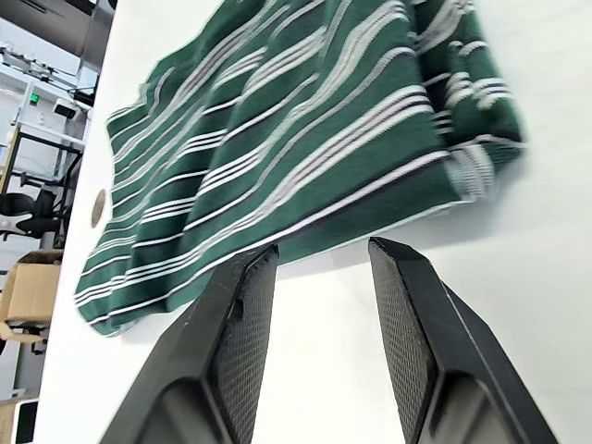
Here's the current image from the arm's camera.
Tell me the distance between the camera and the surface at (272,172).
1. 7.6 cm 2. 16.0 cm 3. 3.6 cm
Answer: 2
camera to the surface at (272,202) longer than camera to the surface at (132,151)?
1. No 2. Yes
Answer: 1
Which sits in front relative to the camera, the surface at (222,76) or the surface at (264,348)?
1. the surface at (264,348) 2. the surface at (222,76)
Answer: 1
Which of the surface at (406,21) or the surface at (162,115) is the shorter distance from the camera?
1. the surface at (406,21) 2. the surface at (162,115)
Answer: 1
